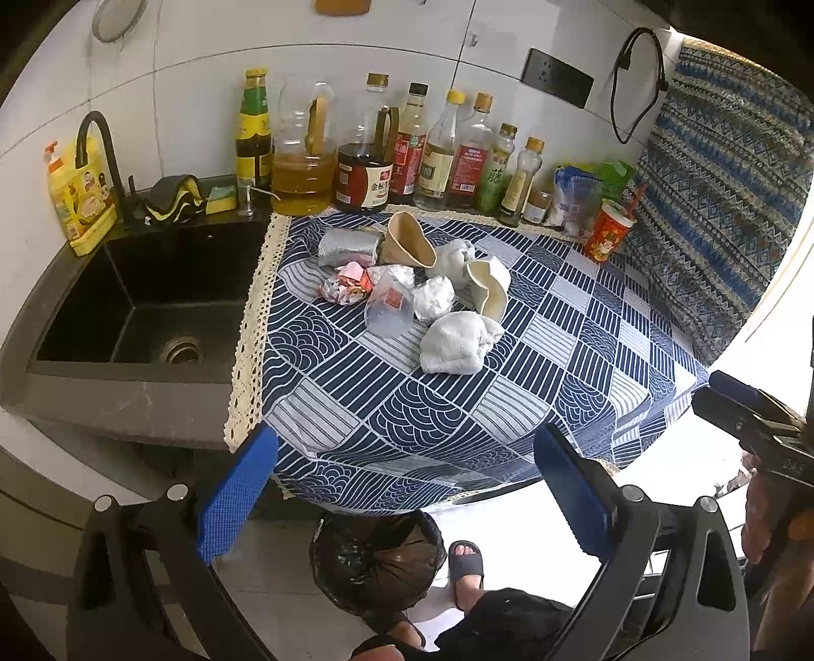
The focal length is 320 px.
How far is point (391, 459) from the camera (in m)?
0.325
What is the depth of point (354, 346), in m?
0.347
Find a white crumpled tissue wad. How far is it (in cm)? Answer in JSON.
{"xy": [458, 341], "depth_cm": 31.6}
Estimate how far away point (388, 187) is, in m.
0.527
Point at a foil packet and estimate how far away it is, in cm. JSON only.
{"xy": [349, 247], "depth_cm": 38.2}
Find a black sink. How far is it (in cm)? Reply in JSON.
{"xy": [148, 300], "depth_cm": 52.5}
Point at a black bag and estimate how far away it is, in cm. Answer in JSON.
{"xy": [377, 560], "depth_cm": 56.0}
